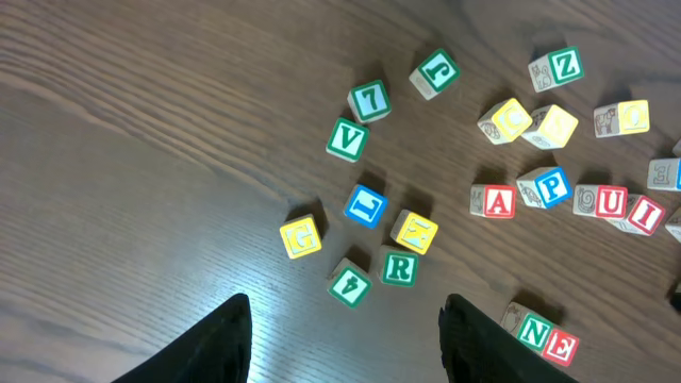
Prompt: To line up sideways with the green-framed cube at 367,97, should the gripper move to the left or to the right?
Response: Right.

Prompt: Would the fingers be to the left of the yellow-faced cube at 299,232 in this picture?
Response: No.

